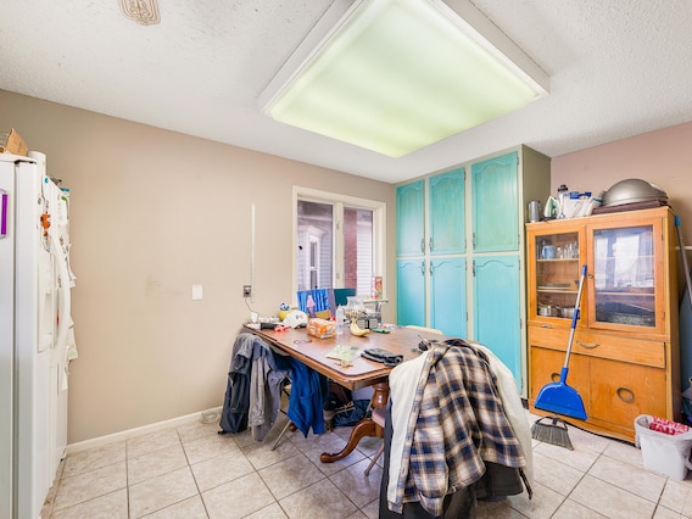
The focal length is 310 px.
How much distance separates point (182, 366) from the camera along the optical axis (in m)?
2.70

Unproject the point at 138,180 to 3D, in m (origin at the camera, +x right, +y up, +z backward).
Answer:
(-1.64, 0.63, -2.56)

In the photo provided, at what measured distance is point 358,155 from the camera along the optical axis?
3.20 m

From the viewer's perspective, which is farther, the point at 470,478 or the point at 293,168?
the point at 293,168

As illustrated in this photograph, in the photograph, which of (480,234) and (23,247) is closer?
(23,247)

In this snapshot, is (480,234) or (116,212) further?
(480,234)

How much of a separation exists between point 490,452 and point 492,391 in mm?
244

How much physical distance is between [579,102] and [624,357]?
193 cm

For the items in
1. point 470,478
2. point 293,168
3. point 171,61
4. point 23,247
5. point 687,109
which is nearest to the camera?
point 470,478

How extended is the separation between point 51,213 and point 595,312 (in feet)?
12.3

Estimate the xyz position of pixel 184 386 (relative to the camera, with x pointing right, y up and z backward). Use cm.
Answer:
(-136, -108, -270)

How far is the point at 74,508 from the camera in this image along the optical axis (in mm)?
1749

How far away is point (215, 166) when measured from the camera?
2.89m

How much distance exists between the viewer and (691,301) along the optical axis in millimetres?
2183

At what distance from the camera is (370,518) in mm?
1585

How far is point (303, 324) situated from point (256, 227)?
106cm

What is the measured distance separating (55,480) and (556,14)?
3.74 metres

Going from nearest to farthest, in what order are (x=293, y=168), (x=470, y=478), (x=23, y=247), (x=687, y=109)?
1. (x=470, y=478)
2. (x=23, y=247)
3. (x=687, y=109)
4. (x=293, y=168)

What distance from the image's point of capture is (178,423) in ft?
8.70

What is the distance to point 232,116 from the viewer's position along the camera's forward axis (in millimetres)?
2435

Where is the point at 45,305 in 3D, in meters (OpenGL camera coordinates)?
(-1.43, -0.22, -1.56)

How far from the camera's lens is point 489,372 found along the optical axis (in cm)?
139

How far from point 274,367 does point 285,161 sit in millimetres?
2093
